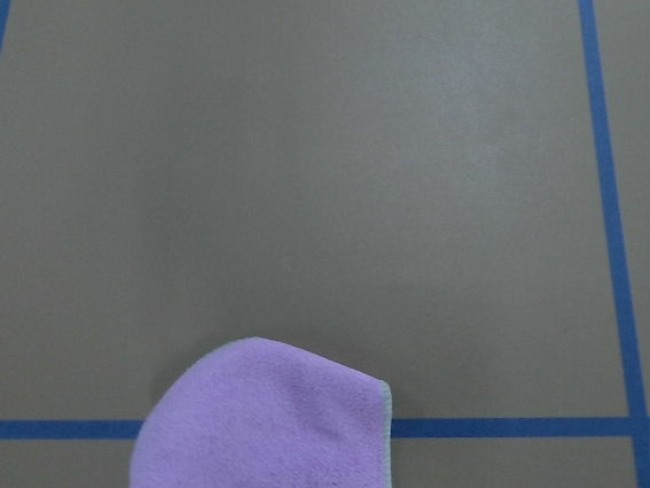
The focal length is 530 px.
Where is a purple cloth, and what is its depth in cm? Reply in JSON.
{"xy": [271, 431], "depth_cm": 26.7}
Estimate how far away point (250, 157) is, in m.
0.330
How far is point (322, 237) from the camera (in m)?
0.316
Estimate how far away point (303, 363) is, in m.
0.279
